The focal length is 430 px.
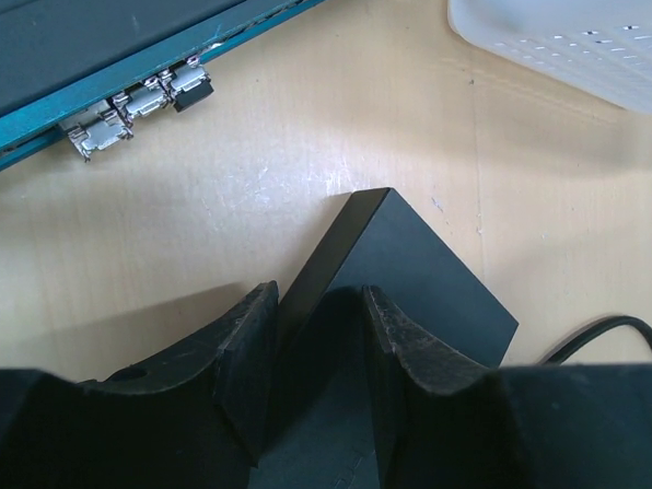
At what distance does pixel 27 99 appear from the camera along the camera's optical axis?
0.283 feet

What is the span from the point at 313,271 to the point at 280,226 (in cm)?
2.1

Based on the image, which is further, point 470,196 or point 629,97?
point 629,97

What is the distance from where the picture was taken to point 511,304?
0.767ft

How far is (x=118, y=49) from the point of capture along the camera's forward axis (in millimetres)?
93

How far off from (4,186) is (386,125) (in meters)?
0.137

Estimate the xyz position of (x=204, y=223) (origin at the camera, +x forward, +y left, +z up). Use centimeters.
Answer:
(14.7, 4.1, 0.7)

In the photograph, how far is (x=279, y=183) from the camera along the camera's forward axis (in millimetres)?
161

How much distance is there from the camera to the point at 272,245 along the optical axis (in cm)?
16.0

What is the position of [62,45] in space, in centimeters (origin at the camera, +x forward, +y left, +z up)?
(8.8, 5.4, 4.1)

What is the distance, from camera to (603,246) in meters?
0.282

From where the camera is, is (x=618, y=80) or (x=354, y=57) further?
(x=618, y=80)

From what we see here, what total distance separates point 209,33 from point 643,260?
0.345m

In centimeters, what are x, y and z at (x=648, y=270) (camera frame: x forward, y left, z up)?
(31.8, -24.6, -2.0)

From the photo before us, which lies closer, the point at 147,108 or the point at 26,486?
the point at 26,486

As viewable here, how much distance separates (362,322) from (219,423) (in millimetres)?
77

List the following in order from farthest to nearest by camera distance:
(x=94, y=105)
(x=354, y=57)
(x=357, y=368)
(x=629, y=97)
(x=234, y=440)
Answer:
(x=629, y=97), (x=354, y=57), (x=357, y=368), (x=94, y=105), (x=234, y=440)

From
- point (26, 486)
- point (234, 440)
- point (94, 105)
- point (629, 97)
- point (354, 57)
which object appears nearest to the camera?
point (26, 486)

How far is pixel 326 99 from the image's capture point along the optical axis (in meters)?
0.169

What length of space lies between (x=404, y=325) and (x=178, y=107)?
8.9 centimetres

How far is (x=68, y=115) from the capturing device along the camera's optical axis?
9.2 centimetres

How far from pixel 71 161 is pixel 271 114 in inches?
2.64

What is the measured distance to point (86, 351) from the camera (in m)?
0.130
